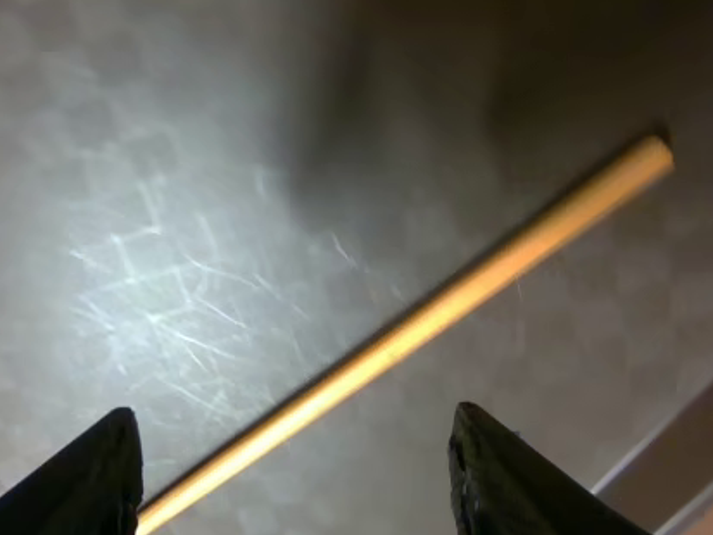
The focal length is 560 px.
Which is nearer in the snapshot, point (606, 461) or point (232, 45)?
point (232, 45)

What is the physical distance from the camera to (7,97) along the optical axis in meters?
0.132

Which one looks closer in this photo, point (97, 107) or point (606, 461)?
point (97, 107)

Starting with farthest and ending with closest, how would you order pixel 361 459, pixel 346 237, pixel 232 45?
pixel 361 459
pixel 346 237
pixel 232 45

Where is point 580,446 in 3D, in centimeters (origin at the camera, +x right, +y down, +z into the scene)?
(6.7, 5.4, 18.2)

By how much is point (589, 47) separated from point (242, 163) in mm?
88

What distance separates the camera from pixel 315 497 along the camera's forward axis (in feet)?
0.611

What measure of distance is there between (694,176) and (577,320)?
0.046 metres

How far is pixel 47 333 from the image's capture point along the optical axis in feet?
0.521

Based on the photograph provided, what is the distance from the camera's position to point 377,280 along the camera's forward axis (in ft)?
0.516

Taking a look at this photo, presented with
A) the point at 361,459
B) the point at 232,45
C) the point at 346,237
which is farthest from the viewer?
the point at 361,459

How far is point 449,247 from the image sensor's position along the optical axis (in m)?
0.155

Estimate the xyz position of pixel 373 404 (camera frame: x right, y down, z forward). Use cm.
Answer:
(0.5, 4.1, 17.3)

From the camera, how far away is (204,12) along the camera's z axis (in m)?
0.129

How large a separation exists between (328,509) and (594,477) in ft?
0.276

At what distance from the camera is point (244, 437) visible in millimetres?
176

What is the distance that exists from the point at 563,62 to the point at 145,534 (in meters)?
0.194

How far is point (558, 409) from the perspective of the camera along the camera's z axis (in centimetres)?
17.6

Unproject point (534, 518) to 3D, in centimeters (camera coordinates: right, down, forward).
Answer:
(1.9, 2.8, 6.6)

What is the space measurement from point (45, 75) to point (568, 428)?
178mm

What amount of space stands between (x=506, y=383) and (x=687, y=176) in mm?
72

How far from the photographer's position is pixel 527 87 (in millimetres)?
140
